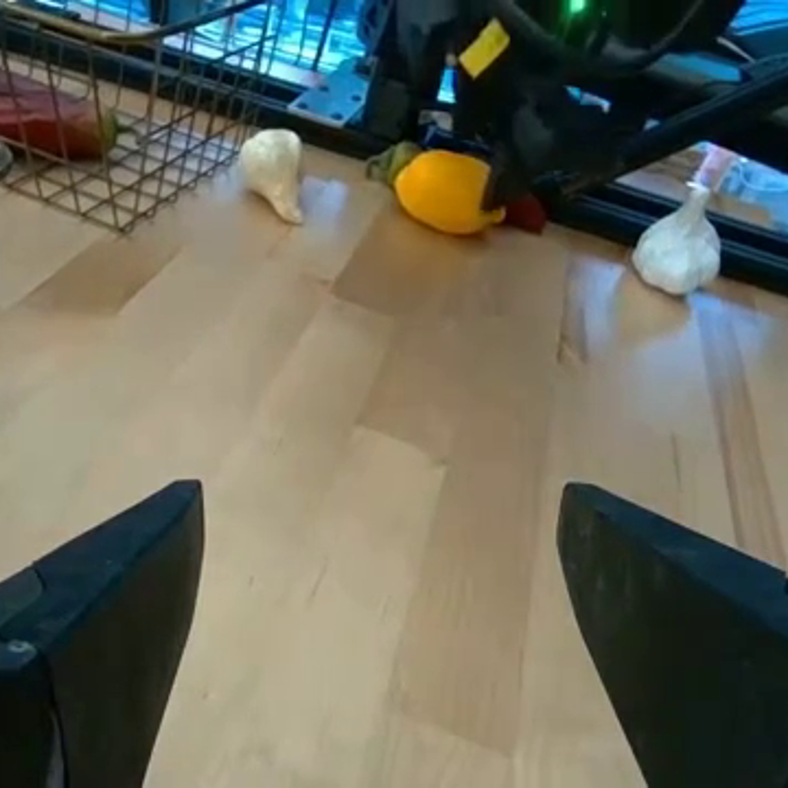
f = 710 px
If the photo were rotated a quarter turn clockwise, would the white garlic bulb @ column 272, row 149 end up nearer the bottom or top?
top

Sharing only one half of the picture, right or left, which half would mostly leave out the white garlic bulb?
right

